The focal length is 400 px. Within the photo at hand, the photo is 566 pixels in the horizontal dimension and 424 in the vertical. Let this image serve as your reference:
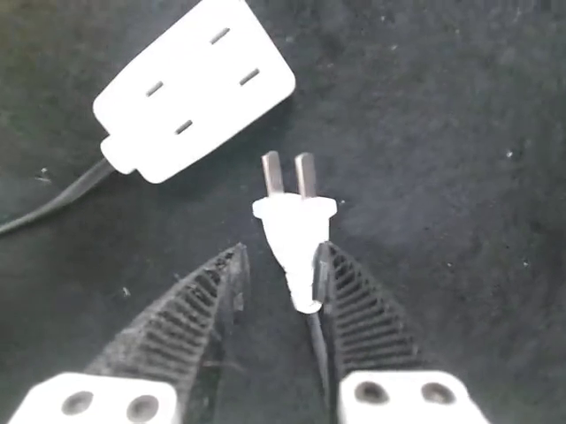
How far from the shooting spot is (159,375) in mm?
80

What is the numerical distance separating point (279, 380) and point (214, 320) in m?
0.062

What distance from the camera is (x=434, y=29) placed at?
0.114 metres

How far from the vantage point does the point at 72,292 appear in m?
0.139

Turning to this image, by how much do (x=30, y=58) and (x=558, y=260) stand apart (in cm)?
17.5

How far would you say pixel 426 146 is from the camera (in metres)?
0.123

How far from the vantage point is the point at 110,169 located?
12.7 centimetres

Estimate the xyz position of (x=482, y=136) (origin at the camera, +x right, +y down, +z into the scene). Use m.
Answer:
(0.062, -0.021, 0.122)

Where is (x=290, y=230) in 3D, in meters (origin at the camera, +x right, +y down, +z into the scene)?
(0.004, 0.007, 0.116)

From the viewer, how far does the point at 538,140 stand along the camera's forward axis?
0.398 ft

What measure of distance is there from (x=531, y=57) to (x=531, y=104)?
1.3 centimetres

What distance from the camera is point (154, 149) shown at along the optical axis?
0.107 metres

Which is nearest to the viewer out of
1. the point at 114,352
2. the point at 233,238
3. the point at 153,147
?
the point at 114,352

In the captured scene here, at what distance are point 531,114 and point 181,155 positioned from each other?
0.102 m

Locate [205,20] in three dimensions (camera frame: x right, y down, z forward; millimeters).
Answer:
(-17, -45, 97)

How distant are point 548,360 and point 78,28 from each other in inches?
7.30

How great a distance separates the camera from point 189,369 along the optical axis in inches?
3.18

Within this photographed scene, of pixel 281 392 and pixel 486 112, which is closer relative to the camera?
pixel 486 112

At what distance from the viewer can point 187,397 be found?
0.075 m

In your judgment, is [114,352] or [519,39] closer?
[114,352]

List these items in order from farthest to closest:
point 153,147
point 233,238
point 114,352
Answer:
point 233,238 > point 153,147 > point 114,352

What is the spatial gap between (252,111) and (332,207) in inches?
1.57

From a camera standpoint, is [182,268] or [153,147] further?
[182,268]
